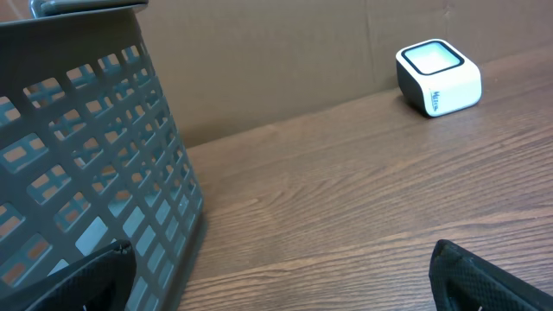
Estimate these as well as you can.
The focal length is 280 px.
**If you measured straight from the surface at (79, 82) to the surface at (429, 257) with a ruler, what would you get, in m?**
0.319m

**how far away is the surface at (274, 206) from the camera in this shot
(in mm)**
383mm

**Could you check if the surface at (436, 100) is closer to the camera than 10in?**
no

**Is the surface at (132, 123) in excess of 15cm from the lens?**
yes

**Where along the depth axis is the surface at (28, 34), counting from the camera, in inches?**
6.2in

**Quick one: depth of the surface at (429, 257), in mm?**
254mm

